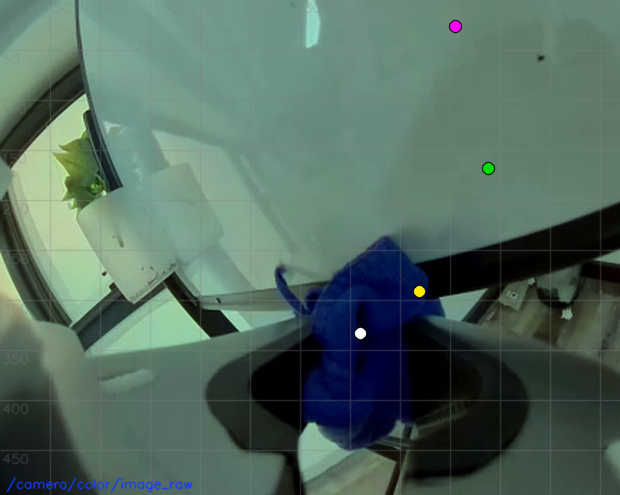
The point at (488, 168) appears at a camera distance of 47 mm.
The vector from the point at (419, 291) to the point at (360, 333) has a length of 33 mm.
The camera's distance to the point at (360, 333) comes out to 95 mm.
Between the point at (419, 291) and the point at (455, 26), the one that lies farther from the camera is the point at (419, 291).
